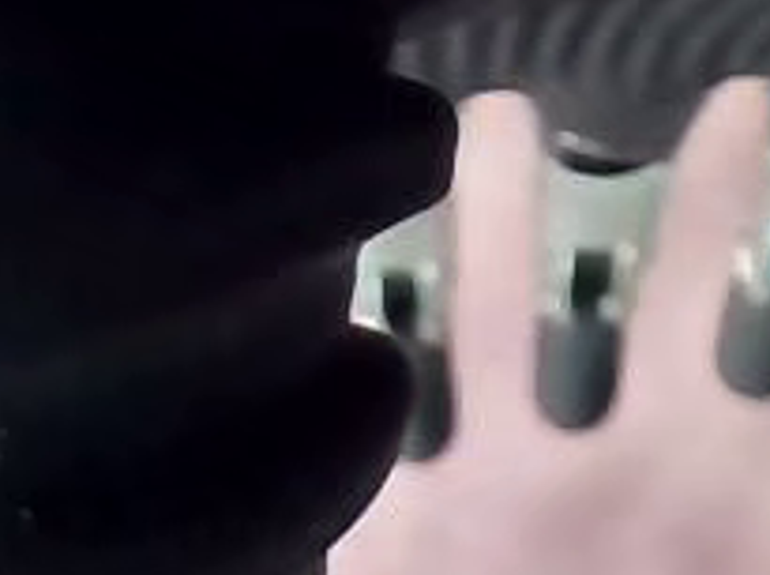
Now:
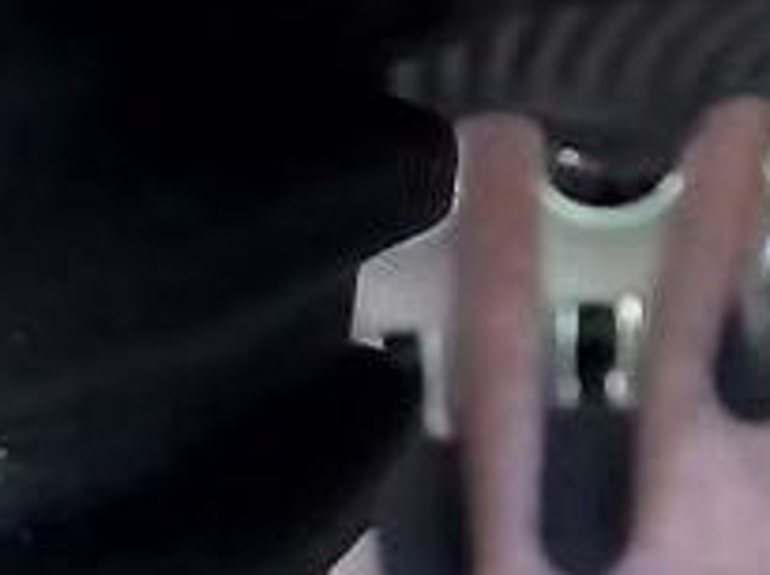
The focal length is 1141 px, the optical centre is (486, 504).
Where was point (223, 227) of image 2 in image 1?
on the gripper
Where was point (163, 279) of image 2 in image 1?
on the gripper
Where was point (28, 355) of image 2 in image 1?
on the gripper
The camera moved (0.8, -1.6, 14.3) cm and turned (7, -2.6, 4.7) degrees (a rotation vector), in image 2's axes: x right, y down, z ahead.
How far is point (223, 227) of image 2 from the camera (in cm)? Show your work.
Same point in image 1: it moves with the camera, so can't triangulate
Estimated depth ≈ 5.4 cm
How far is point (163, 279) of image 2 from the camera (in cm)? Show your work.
Same point in image 1: it moves with the camera, so can't triangulate
Estimated depth ≈ 5.3 cm
